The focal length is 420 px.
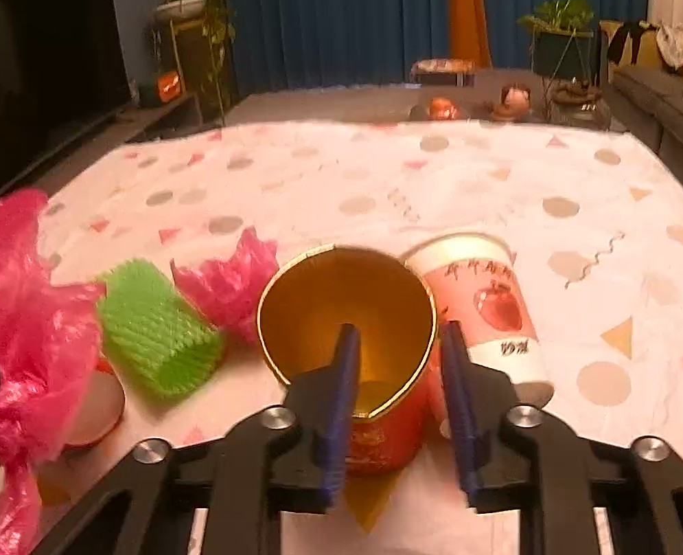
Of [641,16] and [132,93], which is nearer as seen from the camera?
[132,93]

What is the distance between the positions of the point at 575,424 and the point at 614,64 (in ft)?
8.35

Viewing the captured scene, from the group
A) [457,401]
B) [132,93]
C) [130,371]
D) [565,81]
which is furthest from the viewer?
[132,93]

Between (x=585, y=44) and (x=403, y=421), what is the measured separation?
4.024ft

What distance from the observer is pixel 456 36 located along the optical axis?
2.53 meters

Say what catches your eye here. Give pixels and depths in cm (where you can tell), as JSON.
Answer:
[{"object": "green foam netting", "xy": [154, 329], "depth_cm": 22.1}, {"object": "red paper cup", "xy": [360, 336]}, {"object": "white apple-print cup", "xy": [490, 308], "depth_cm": 16.4}]

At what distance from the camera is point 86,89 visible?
1.45 m

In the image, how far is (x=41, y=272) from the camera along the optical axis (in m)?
0.12

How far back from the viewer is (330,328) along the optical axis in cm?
16.8

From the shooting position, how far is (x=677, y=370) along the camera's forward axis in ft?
0.58

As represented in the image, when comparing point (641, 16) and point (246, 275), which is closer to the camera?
point (246, 275)

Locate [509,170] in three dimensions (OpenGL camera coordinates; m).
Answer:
(0.158, 0.100, -0.370)

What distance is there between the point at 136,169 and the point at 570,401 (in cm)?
53.9

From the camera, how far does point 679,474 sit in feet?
0.17

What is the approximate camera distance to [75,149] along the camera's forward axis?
1.49 meters

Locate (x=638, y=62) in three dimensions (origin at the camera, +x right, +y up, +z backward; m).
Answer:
(1.690, 1.224, -1.773)

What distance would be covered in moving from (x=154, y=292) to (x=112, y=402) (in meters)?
0.08

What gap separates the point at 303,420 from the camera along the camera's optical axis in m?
0.08
